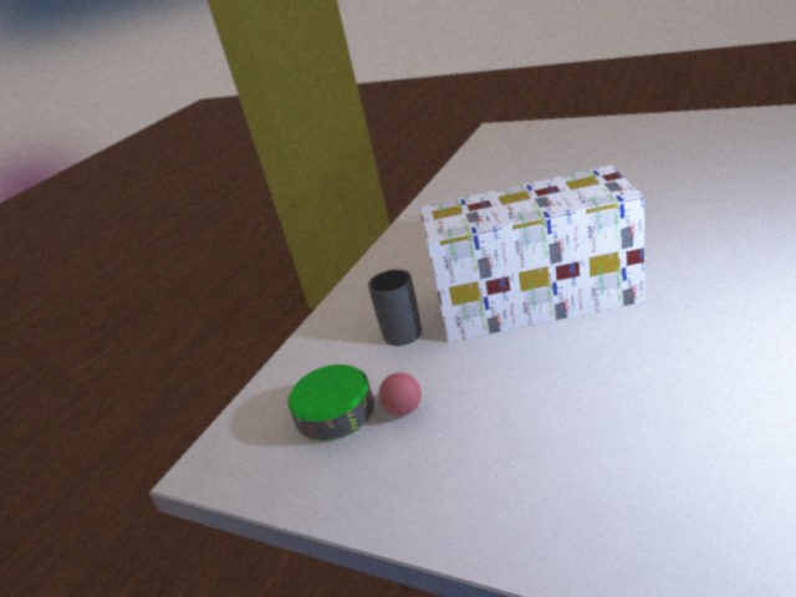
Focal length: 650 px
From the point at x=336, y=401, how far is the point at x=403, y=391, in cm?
6.8 cm.
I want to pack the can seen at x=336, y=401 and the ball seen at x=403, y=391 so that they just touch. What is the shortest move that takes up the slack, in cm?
1.0 cm.
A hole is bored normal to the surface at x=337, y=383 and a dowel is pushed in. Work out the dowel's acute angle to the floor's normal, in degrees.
0 degrees.
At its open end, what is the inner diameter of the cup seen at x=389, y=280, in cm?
4.6 cm.
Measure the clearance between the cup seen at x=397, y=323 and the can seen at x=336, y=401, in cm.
7.6 cm.
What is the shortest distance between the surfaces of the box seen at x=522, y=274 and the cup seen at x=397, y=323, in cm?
2.5 cm.
